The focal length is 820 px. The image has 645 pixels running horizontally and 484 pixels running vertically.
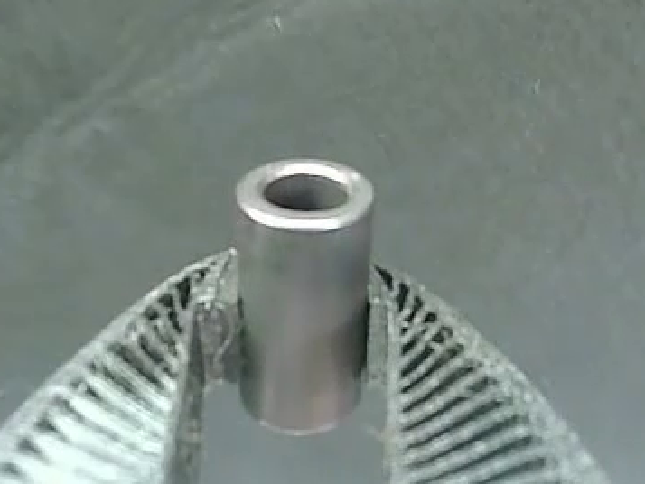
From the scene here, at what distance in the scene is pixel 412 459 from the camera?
0.305 ft

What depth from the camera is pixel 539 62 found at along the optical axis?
0.296m

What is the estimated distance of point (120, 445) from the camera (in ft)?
0.305

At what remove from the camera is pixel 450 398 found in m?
0.101

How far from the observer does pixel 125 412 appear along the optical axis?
0.319ft

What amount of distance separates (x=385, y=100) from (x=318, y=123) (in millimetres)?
26

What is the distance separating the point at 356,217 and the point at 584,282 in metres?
0.207

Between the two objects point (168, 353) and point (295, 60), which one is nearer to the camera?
point (168, 353)

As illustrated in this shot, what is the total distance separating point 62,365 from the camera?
0.294 metres

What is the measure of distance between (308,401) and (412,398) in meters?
0.028

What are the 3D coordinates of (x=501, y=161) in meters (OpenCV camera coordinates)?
(0.065, -0.029, 0.298)

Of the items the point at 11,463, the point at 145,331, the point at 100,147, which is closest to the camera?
the point at 11,463

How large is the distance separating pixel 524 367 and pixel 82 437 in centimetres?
23.1

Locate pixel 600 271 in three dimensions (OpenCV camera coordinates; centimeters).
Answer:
(10.0, 1.0, 30.1)

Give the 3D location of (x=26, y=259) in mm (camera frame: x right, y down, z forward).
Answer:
(-104, 6, 291)

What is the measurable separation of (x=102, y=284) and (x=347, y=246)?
19.6cm

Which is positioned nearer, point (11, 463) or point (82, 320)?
point (11, 463)

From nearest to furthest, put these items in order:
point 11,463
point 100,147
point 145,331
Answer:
point 11,463 → point 145,331 → point 100,147

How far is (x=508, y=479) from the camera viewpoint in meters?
0.090

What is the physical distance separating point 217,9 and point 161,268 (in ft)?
0.311

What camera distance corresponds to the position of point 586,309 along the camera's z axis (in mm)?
301

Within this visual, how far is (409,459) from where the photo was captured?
9.3 centimetres
